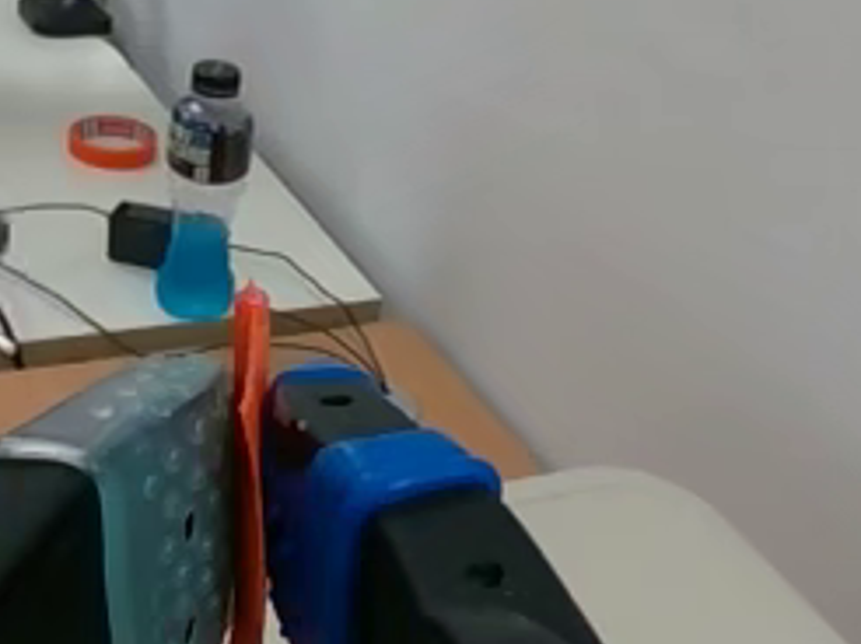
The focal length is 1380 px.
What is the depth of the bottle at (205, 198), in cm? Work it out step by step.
Physical size ≈ 22.5 cm
Edges: (196, 320), (216, 62)
Apparent size = √((216 - 196)² + (320 - 62)²) = 259 px
Distance from the camera = focal length · physical size / apparent size = 1380 · 22.5 / 259 = 119.9 cm
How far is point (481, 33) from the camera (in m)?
1.101
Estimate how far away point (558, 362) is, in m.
1.078
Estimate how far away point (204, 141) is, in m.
1.098
